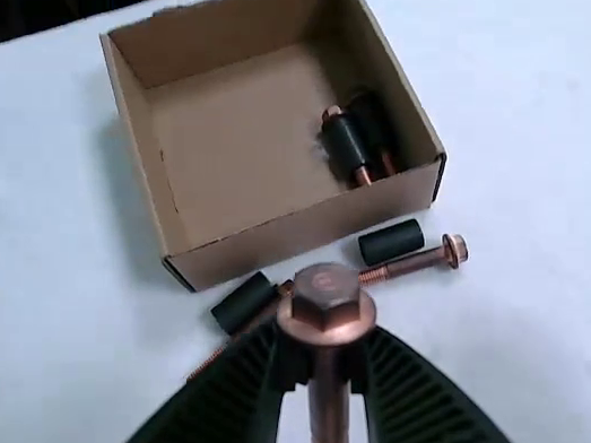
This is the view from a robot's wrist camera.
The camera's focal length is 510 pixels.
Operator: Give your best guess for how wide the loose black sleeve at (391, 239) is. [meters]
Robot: 0.018 meters.
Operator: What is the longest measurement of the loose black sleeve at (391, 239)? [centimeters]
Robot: 3.6 centimeters.
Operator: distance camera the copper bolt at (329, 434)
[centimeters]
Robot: 13.7 centimeters.
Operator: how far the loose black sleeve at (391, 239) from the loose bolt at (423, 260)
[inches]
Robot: 0.8 inches.
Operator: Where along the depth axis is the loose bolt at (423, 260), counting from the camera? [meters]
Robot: 0.282 meters.
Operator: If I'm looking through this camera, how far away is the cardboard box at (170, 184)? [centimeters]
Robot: 31.6 centimeters.
